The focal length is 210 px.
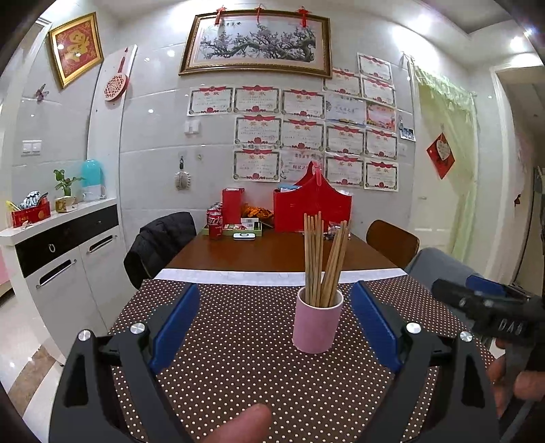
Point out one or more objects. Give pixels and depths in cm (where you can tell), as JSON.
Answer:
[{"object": "white cabinet", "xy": [61, 252]}, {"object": "red box", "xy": [311, 211]}, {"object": "pink cup", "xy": [316, 320], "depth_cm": 31.0}, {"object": "brown dotted tablecloth", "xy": [238, 341], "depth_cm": 35.1}, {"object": "black jacket", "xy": [160, 242], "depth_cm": 74.4}, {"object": "wooden chair", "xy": [391, 242], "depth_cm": 96.2}]

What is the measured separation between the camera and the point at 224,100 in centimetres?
105.2

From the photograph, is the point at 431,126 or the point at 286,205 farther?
the point at 431,126

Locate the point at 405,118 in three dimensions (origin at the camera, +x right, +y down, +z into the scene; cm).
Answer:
(93.4, -77.6, 112.6)

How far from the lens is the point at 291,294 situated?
0.520m

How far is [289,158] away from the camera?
1174mm

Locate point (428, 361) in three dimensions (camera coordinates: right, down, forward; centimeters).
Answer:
(5.9, 5.1, 5.1)

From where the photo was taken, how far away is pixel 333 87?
3.480 ft

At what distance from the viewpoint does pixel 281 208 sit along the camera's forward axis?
1059 millimetres

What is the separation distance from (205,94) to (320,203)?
3.078ft

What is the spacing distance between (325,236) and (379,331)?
95.0 cm

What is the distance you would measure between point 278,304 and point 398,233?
789mm

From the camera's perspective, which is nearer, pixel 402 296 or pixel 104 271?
pixel 402 296

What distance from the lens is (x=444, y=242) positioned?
60.59 inches

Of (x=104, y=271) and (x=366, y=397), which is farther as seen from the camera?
(x=104, y=271)

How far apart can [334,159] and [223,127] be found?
2.236 feet

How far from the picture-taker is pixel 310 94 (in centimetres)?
107.2

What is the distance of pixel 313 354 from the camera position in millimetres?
324
